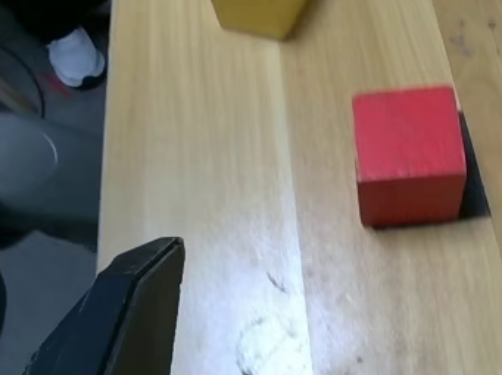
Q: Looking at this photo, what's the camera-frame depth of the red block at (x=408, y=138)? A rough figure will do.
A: 22 centimeters.
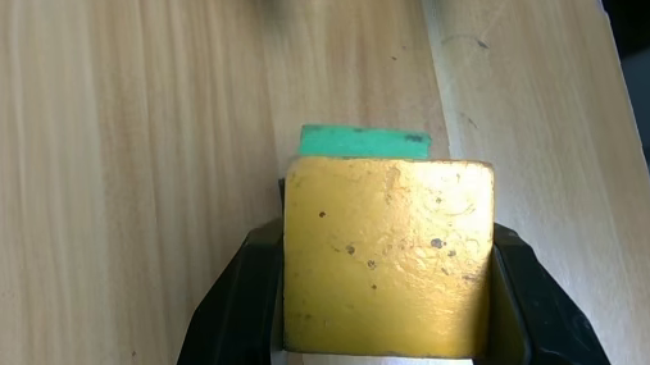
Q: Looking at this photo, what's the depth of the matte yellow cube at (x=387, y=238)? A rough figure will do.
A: 10 centimeters.
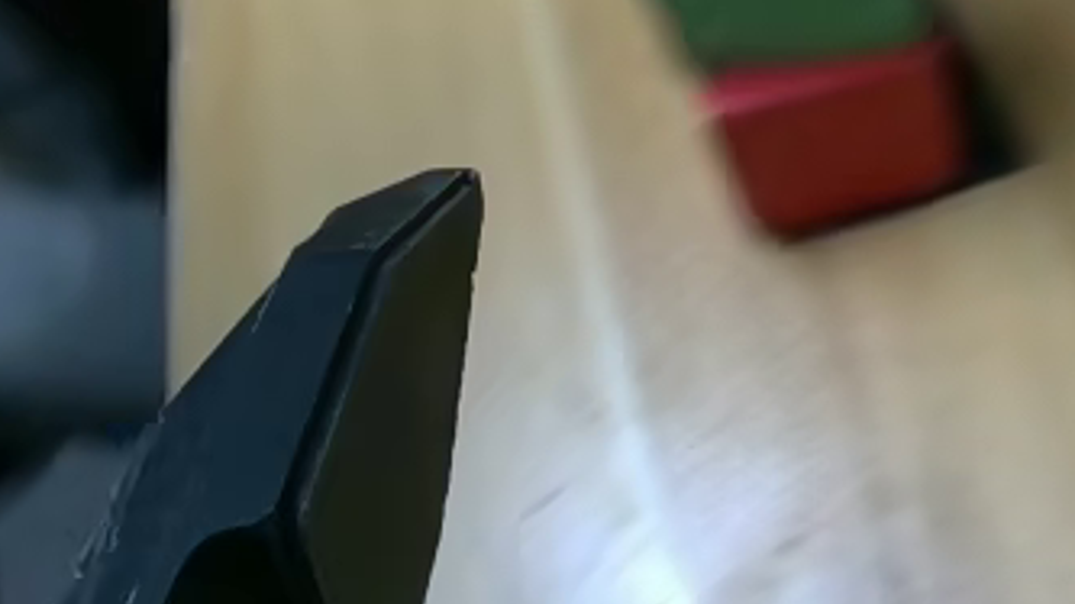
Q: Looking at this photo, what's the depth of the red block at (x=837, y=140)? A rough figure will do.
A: 22 centimeters.
